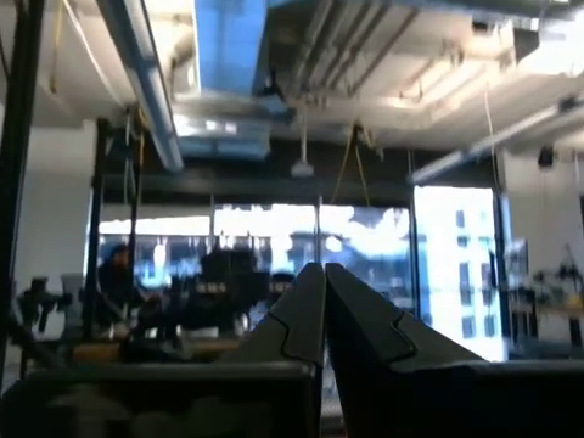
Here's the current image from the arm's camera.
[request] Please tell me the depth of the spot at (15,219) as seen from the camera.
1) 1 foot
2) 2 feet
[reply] 2
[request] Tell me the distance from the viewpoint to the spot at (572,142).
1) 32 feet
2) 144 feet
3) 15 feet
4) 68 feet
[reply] 3
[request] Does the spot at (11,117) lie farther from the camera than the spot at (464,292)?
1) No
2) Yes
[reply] 1
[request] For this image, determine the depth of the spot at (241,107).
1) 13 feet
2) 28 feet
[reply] 1
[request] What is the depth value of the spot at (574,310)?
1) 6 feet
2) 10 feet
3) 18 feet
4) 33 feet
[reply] 2
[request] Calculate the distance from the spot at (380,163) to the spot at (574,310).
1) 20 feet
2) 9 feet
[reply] 2
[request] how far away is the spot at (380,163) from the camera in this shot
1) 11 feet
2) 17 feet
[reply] 2
